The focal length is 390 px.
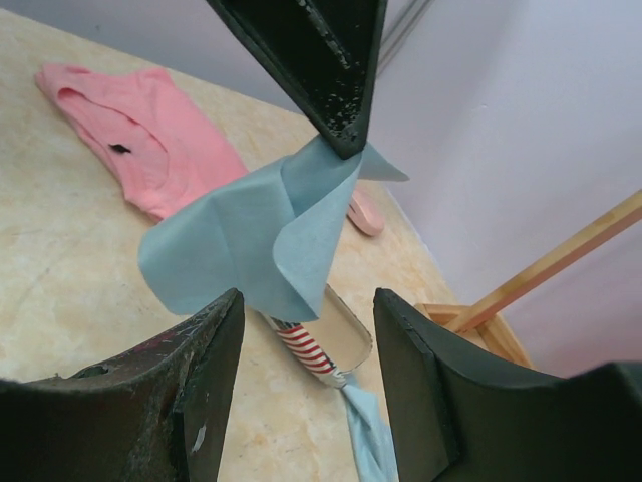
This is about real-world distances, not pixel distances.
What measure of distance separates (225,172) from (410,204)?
43.6cm

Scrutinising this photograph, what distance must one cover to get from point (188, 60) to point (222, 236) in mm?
640

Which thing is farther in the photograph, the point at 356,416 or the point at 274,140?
the point at 274,140

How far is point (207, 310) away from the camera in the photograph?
4.63 inches

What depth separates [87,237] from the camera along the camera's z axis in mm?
360

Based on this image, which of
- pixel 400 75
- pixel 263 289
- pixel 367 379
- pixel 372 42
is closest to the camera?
pixel 372 42

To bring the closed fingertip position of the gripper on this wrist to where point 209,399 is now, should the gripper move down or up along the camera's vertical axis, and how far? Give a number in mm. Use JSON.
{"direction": "down", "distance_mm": 19}

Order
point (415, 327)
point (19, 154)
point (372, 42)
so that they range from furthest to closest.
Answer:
point (19, 154) → point (372, 42) → point (415, 327)

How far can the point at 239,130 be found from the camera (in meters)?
0.65

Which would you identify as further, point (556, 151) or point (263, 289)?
point (556, 151)

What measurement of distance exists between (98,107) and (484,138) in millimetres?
616

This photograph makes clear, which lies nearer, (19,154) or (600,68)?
(19,154)

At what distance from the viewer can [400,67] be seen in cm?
84.8

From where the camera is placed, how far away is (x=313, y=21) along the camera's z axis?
0.13 m

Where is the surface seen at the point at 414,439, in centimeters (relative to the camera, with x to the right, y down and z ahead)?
(2.2, 4.7, 9.4)

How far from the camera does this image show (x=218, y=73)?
2.450ft

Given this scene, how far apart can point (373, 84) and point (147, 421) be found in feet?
0.44

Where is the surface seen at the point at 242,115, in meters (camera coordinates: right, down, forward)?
(-0.138, -0.226, 0.690)

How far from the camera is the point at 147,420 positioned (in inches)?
2.47

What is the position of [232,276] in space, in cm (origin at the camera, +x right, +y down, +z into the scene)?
(-4.4, 1.6, 19.5)

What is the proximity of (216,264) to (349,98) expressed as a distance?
10.0cm

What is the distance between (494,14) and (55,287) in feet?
2.62

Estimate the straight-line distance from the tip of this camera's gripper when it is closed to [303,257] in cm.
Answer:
2.2

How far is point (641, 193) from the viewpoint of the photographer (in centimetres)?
43.7

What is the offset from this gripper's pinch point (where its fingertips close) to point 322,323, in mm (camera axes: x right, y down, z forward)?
(6, 69, 295)

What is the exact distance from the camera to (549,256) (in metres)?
0.50

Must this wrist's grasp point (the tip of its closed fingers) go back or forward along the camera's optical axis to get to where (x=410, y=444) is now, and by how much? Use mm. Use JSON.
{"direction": "back", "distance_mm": 52}
